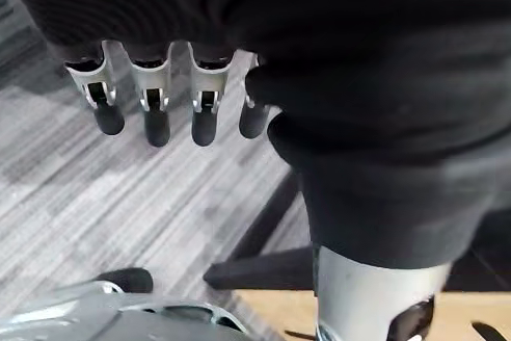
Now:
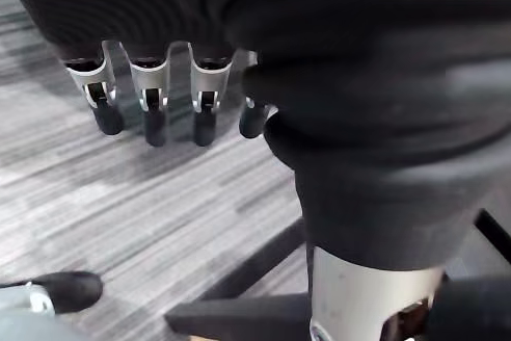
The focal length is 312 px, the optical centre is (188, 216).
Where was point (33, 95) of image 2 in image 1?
[16, 100]
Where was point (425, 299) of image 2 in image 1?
on the gripper
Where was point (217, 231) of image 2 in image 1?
[229, 189]
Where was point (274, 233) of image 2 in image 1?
[280, 176]
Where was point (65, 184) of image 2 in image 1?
[78, 183]
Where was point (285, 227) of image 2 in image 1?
[288, 168]
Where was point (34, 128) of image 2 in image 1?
[29, 135]
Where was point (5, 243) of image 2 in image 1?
[43, 254]
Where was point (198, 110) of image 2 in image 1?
on the gripper
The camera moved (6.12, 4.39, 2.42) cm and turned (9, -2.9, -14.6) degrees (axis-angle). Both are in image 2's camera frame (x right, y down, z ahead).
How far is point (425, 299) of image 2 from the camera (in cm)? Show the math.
Same point in image 1: it moves with the camera, so can't triangulate
Depth by eye: about 7.0 cm
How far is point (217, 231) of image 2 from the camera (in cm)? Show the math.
Same point in image 1: (229, 189)
Lens distortion: small
Without the rotation = (229, 189) rotated by (-9, 2.9, 14.6) degrees = (244, 251)
Shift in x = 244 - 217 = 27 px
Pixels from centre = 244 - 188 = 56 px
Depth = (focal length * move right - pixels from centre * move ahead) / shift = (312 * 6.12 - 56 * 2.42) / 27 = (1909.44 - 135.52) / 27 = 1773.92 / 27 = 65.7 cm
